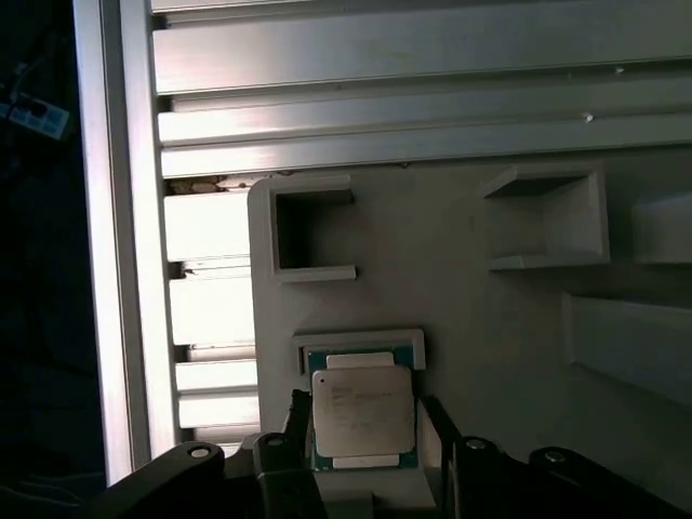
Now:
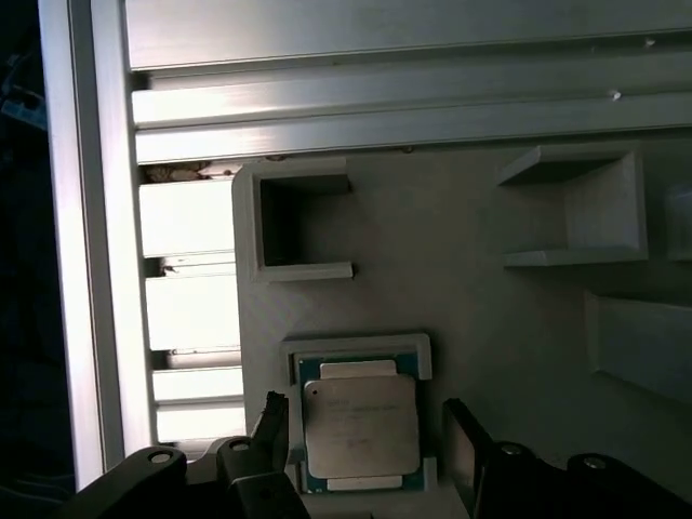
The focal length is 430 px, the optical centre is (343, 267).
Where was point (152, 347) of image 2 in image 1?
[175, 342]
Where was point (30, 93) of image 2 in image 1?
[38, 101]
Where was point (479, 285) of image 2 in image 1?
[467, 286]
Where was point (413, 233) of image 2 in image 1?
[409, 239]
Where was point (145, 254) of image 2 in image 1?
[169, 259]
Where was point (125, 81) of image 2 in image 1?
[152, 104]
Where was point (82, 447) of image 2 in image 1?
[112, 432]
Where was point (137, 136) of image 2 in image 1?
[163, 153]
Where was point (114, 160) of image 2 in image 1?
[141, 175]
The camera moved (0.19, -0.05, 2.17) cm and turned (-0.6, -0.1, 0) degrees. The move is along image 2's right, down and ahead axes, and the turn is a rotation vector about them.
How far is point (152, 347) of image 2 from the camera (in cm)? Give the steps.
In image 1: (175, 342)
Lens distortion: small
Without the rotation = (175, 342) rotated by (0.6, 0.1, 0) degrees = (176, 337)
Parallax in x = 176 - 152 = 24 px
Pixels from centre = 176 - 343 = -167 px
Depth = (focal length * move right - pixels from centre * move ahead) / parallax = (430 * 0.19 - (-167) * 2.17) / 24 = (81.7 - (-362.39)) / 24 = 444.09 / 24 = 18.5 cm
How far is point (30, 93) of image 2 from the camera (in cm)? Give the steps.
In image 1: (38, 101)
Lens distortion: small
Without the rotation = (38, 101) rotated by (0.6, 0.1, 0) degrees = (38, 96)
Parallax in x = 38 - 30 = 8 px, too small to triangulate
Estimated depth ≈ 102.2 cm
